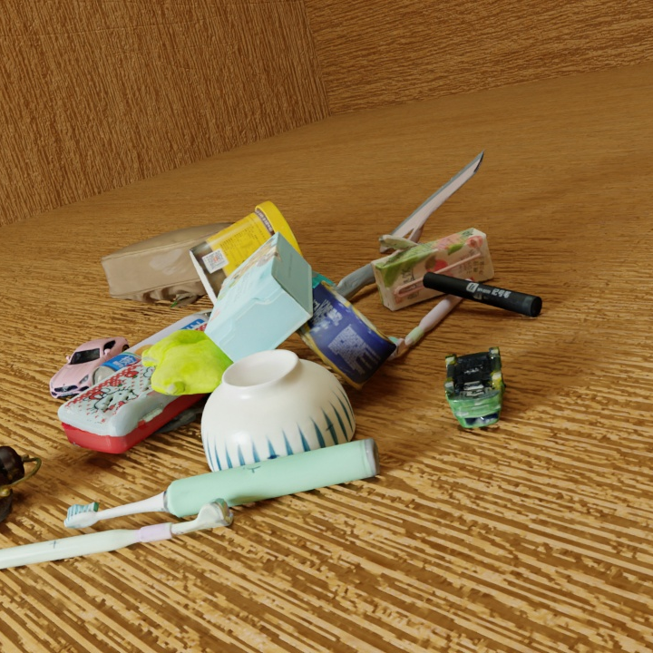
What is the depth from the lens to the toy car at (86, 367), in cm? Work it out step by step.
Edges: (119, 336), (57, 398)
True size parallel to the image plane ≈ 9.6 cm
Size in pixels = sqrt((119 - 57)^2 + (398 - 336)^2) = 88 px
Focal length ≈ 830 px
Depth = focal length * true size / size in pixels = 830 * 9.6 / 88 = 90.5 cm
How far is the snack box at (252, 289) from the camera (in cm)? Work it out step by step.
Edges: (217, 345), (306, 260)
True size parallel to the image plane ≈ 10.9 cm
Size in pixels = sqrt((306 - 217)^2 + (345 - 260)^2) = 123 px
Depth = focal length * true size / size in pixels = 830 * 10.9 / 123 = 73.6 cm
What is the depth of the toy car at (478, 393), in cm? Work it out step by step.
Edges: (474, 353), (474, 428)
True size parallel to the image plane ≈ 5.6 cm
Size in pixels = 428 - 353 = 75 px
Depth = focal length * true size / size in pixels = 830 * 5.6 / 75 = 62.0 cm
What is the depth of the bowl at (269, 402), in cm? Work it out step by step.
Edges: (201, 435), (350, 402)
True size parallel to the image plane ≈ 11.5 cm
Size in pixels = sqrt((350 - 201)^2 + (435 - 402)^2) = 153 px
Depth = focal length * true size / size in pixels = 830 * 11.5 / 153 = 62.4 cm
